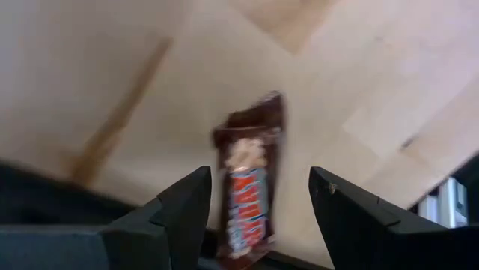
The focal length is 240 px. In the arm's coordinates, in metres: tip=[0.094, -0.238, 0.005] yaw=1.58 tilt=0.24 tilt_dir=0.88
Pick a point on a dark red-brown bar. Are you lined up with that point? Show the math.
Dark red-brown bar: pixel (247, 187)
Going straight down, the gripper lands at: (260, 171)
Gap right in the image ≈ -0.007 m
Gap up in the image ≈ -0.007 m
Image right, in the arm's axes = (cos(yaw), sin(yaw)) = (cos(1.58), sin(1.58)) = (-0.009, 1.000)
Image up, in the arm's axes = (-sin(yaw), cos(yaw)) = (-1.000, -0.009)
Move = gap right * image right + gap up * image up = -0.007 * (-0.009, 1.000) + (-0.007) * (-1.000, -0.009) = (0.007, -0.007) m
Goal = tip + move = (0.094, -0.238) + (0.007, -0.007) = (0.101, -0.245) m
Distance to move = sqrt(0.007^2 + (-0.007)^2) = 0.010 m
Lined up (within 0.02 m)? 0.010 < 0.02, so yes
